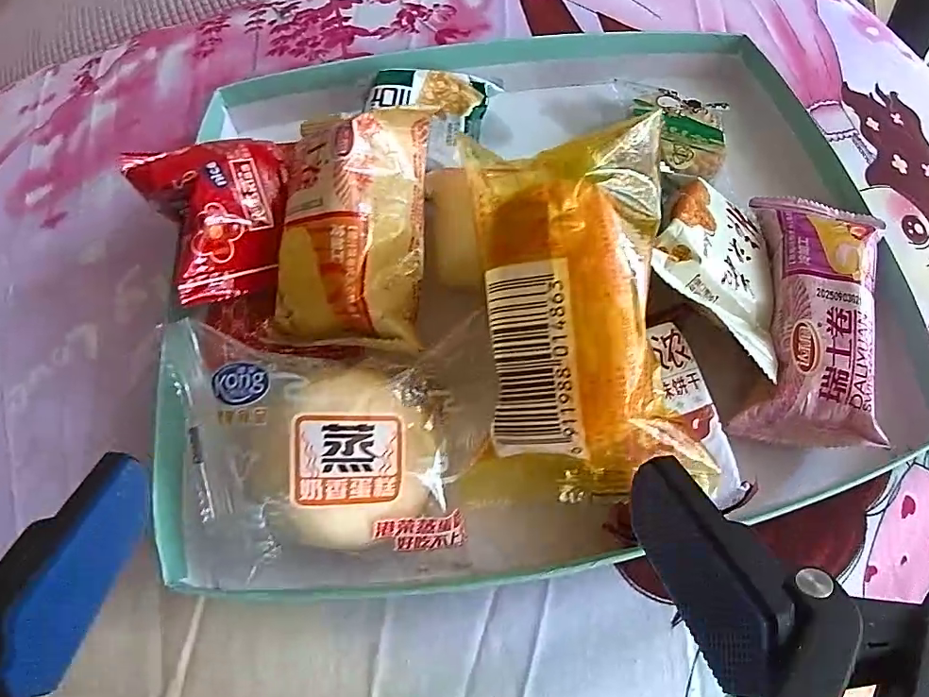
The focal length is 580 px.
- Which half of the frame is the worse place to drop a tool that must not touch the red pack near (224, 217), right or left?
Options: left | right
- left
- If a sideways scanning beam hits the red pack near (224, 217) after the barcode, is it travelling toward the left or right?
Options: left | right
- left
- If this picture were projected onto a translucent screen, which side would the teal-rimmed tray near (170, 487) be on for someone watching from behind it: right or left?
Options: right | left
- right
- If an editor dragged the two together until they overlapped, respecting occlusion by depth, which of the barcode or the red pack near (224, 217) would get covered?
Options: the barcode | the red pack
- the red pack
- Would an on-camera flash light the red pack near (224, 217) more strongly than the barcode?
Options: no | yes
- no
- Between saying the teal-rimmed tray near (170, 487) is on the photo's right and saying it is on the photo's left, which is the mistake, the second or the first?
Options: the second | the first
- the first
